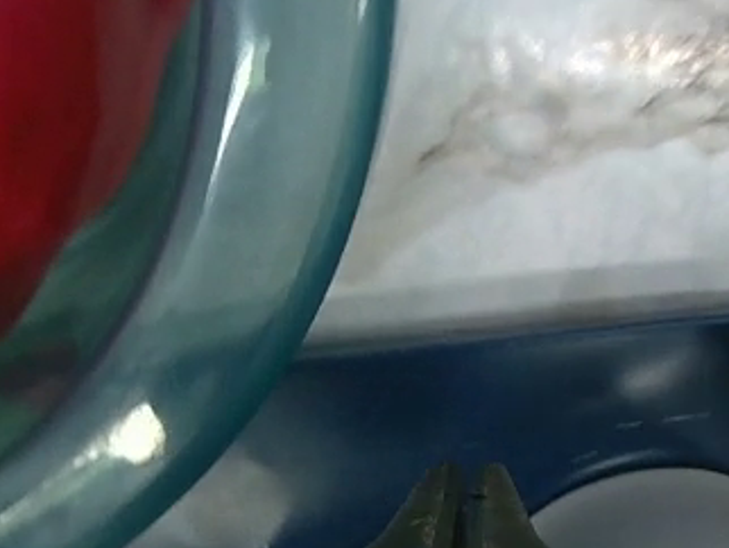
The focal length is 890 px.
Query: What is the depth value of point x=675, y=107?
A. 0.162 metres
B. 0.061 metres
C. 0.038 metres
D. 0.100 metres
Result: A
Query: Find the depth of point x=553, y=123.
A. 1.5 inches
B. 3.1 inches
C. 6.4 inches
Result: C
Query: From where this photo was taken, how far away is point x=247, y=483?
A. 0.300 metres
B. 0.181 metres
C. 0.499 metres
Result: B
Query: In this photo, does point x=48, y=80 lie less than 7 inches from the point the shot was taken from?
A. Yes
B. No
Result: A
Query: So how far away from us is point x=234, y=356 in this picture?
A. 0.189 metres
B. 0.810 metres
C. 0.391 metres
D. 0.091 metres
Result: D
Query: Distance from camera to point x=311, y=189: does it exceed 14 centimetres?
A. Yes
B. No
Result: B
